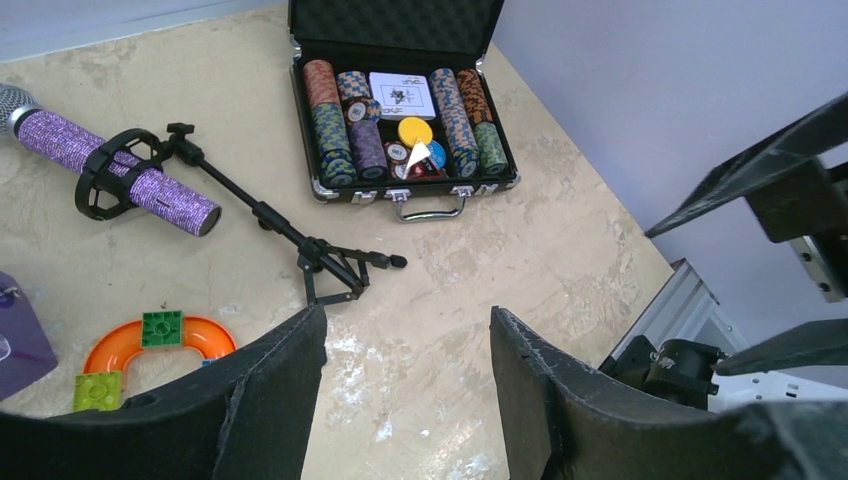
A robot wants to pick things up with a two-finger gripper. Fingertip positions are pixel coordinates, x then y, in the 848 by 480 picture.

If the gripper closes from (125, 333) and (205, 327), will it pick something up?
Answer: Yes

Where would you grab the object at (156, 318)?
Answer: [[133, 337], [198, 332]]

